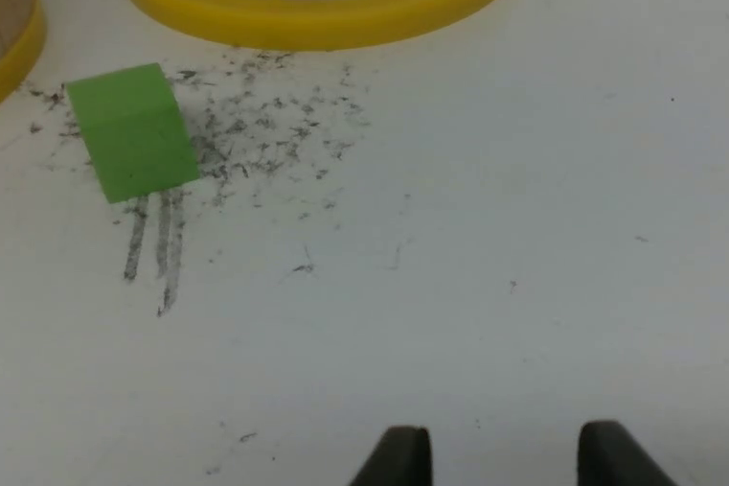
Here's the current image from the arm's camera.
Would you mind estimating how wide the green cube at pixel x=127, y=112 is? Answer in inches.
Best guess: 1.3 in.
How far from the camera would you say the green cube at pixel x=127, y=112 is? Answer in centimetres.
Its depth is about 30.9 cm.
